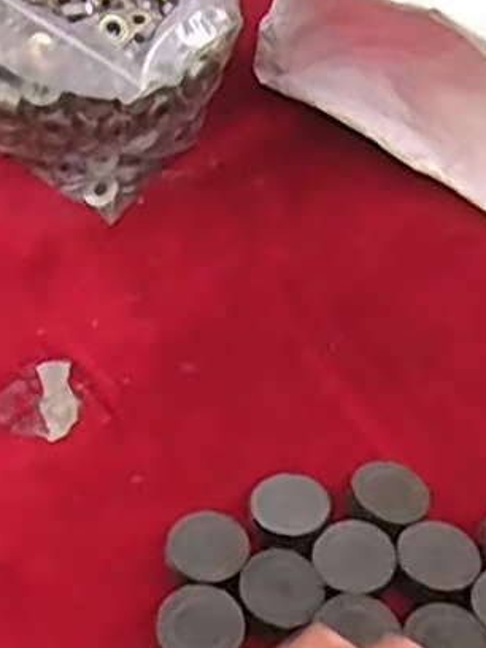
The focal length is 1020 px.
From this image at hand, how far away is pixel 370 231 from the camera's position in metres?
0.585

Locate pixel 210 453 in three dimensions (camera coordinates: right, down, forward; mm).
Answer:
(-15, 59, 467)

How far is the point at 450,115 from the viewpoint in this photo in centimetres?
61.3

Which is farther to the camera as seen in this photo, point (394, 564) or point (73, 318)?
point (73, 318)

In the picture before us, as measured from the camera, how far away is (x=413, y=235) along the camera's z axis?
1.914 ft

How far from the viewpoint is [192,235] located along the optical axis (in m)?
0.586

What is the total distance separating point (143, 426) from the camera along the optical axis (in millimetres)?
481

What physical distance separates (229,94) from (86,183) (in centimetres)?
11.9

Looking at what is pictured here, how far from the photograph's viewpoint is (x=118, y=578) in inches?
16.62

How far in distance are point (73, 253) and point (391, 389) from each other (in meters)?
0.190

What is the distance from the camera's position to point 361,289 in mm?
558

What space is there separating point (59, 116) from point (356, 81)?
0.195m

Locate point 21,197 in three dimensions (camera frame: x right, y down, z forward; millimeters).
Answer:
(-130, -74, 590)

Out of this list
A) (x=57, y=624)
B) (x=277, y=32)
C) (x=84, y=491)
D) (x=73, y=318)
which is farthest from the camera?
(x=277, y=32)

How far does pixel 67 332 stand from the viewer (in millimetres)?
521

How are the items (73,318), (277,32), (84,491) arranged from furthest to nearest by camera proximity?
(277,32), (73,318), (84,491)

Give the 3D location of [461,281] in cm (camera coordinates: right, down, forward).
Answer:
(11.7, -2.3, 56.3)

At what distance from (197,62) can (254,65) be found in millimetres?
87

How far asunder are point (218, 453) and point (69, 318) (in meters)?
0.118

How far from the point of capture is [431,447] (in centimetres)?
48.4

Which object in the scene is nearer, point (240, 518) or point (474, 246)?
point (240, 518)

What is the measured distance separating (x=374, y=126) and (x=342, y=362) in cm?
16.2

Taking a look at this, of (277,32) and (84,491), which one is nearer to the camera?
(84,491)
